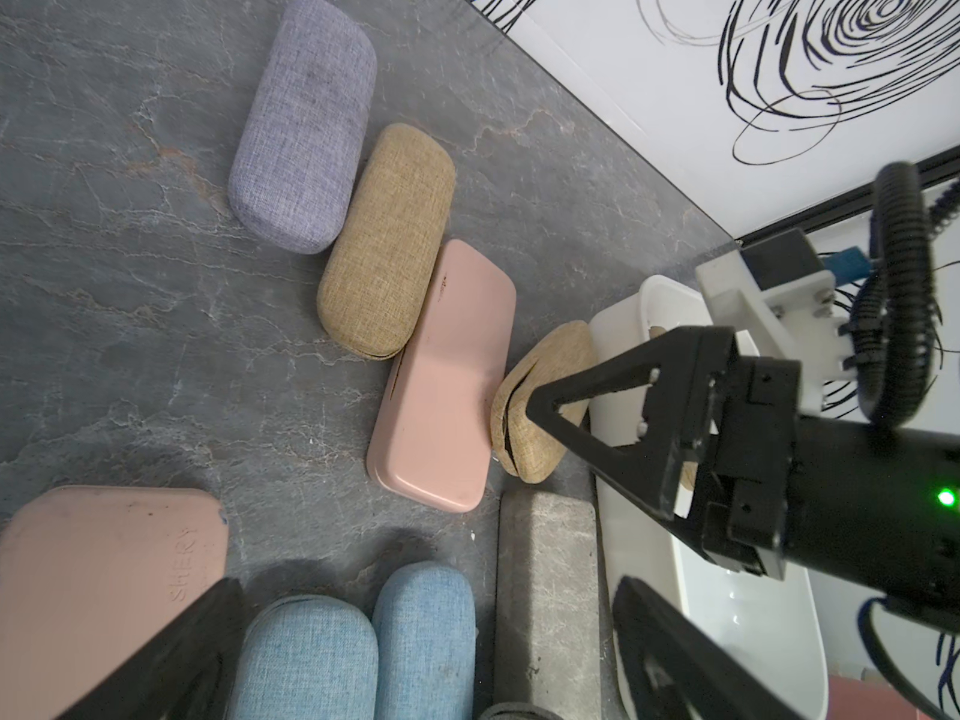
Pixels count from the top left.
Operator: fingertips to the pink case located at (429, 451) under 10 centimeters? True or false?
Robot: False.
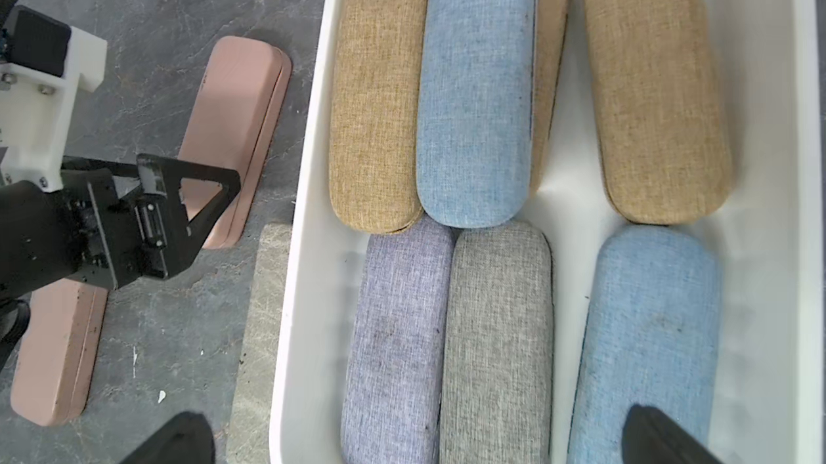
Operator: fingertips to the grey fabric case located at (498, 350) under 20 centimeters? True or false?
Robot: True.
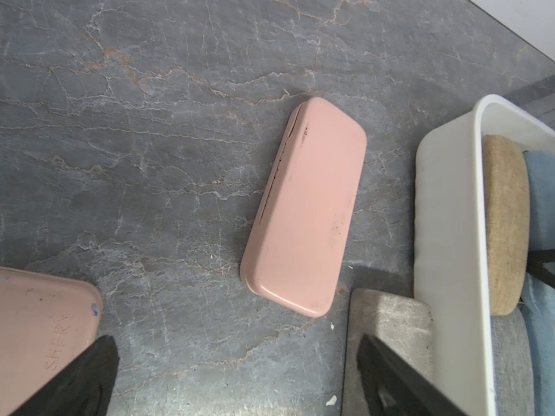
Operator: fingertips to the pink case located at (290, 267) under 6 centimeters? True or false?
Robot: False.
